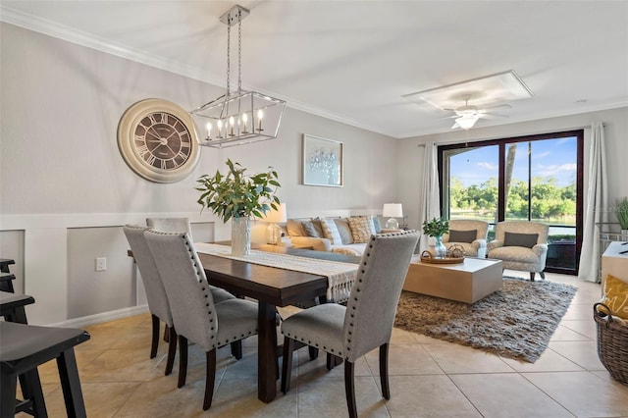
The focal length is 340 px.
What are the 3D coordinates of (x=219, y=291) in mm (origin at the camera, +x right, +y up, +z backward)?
(-699, -612, -2500)

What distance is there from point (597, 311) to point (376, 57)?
9.03ft

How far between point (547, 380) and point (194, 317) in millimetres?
2156

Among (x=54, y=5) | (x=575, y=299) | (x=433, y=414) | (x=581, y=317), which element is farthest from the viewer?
(x=575, y=299)

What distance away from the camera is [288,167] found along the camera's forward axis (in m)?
4.78

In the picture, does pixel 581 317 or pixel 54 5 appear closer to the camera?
pixel 54 5

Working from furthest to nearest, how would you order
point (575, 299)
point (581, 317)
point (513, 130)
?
point (513, 130) > point (575, 299) > point (581, 317)

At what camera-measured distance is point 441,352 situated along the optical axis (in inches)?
98.4

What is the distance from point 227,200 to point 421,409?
1.71 metres

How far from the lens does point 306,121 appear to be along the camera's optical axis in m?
5.04

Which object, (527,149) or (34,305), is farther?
(527,149)

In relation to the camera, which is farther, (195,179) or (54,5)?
(195,179)

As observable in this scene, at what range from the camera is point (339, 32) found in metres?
2.88

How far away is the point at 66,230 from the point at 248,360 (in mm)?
1924

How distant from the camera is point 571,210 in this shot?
17.5 ft

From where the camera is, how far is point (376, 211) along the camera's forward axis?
652 centimetres

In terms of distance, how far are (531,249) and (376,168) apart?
290 cm

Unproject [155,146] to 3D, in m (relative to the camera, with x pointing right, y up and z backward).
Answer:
(-1.58, 0.62, -3.37)

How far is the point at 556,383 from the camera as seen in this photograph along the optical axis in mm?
2068

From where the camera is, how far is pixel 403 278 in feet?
5.99

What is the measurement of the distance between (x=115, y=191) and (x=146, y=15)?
1.54 metres

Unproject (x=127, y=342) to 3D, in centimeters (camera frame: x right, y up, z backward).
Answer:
(-146, -104, -264)

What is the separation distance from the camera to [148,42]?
120 inches
